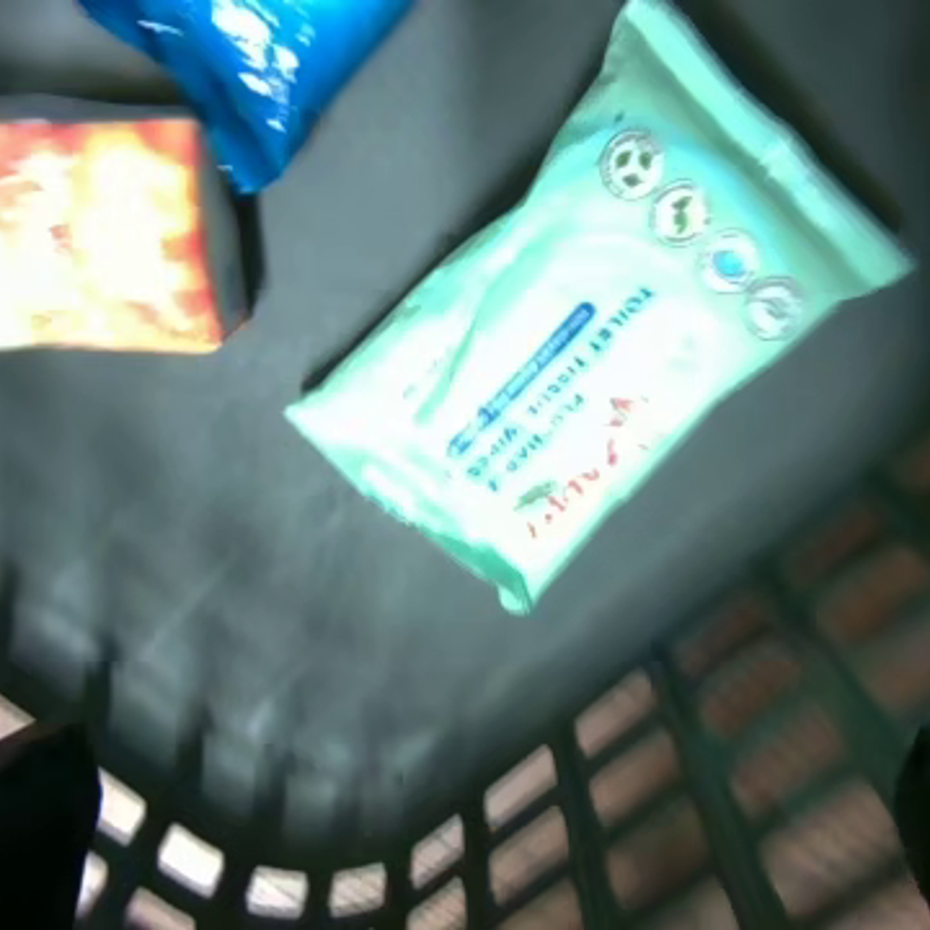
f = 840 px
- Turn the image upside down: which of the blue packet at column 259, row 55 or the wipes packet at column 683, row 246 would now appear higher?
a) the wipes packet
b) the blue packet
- a
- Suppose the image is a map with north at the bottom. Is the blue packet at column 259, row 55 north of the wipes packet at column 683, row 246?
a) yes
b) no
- b
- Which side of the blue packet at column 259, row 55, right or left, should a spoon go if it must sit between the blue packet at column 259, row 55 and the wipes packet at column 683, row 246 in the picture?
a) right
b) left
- a
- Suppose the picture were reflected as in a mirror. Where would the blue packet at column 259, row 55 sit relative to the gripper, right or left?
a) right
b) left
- a
